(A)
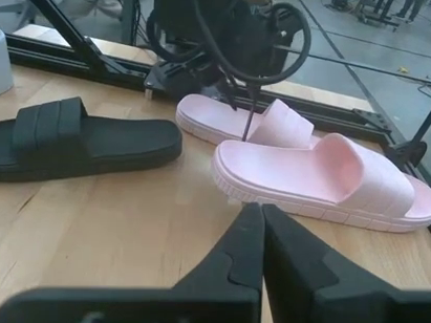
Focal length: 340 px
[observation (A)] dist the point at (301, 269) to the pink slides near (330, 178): 305 millimetres.
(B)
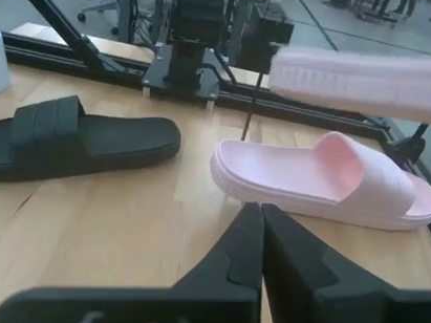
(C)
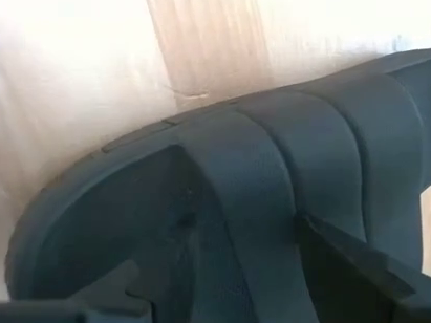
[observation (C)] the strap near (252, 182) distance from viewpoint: 102 millimetres.
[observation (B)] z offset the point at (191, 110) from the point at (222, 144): 214 millimetres.
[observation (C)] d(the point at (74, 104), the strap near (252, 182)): 61 millimetres.
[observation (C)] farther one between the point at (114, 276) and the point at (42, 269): The point at (42, 269).
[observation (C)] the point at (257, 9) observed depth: 141 millimetres.
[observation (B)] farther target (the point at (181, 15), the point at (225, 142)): The point at (181, 15).
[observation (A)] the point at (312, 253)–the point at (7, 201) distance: 358 millimetres.
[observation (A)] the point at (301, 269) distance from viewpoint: 67 millimetres.
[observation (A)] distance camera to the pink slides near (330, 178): 354 millimetres.
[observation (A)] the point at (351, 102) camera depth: 719 millimetres.
